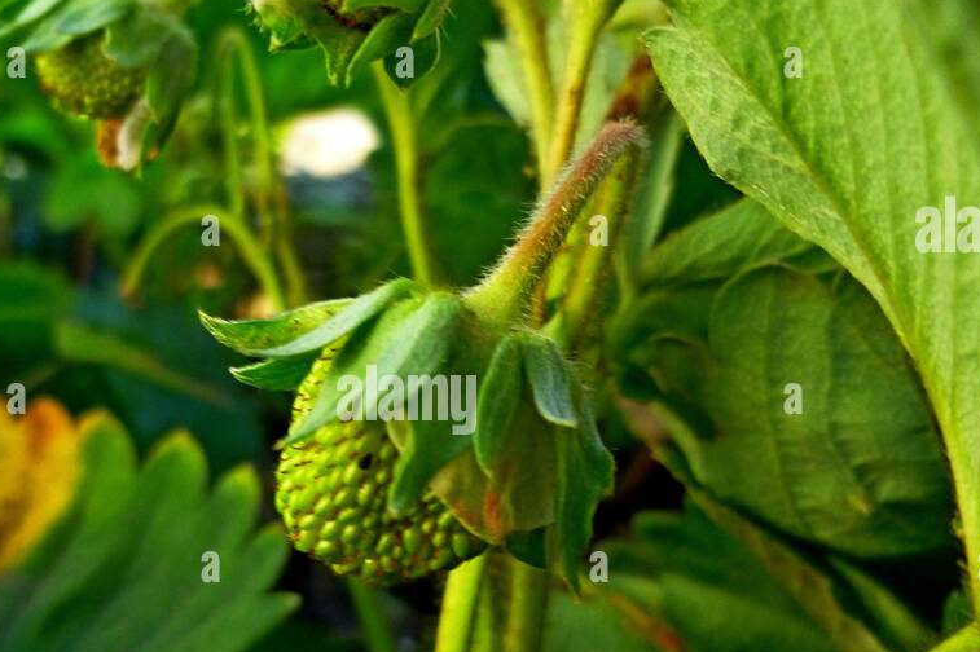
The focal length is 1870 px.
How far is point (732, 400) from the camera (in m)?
0.149
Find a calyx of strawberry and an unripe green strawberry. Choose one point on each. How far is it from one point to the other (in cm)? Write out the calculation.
Calyx of strawberry: at (456, 395), depth ≈ 11.6 cm
Unripe green strawberry: at (360, 501), depth ≈ 12.0 cm
Offset across the image ≈ 0.9 cm
Depth offset = 12.0 - 11.6 = 0.4 cm
Straight-line distance = sqrt(offset across the image^2 + depth offset^2) = sqrt(0.9^2 + 0.4^2) = 1.0 cm
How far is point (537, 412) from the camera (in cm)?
11.8
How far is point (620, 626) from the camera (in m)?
0.174
